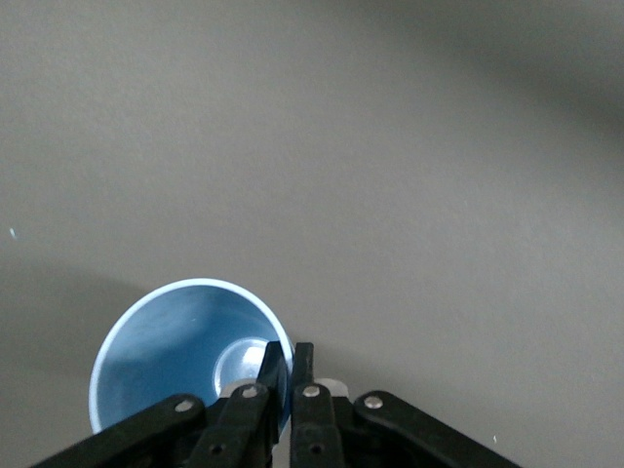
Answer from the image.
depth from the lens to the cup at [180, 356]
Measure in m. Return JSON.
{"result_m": 0.180}
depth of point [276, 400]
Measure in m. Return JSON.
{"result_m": 0.131}
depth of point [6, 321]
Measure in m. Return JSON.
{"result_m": 0.281}
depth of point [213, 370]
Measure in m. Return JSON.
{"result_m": 0.210}
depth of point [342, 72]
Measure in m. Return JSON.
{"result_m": 0.318}
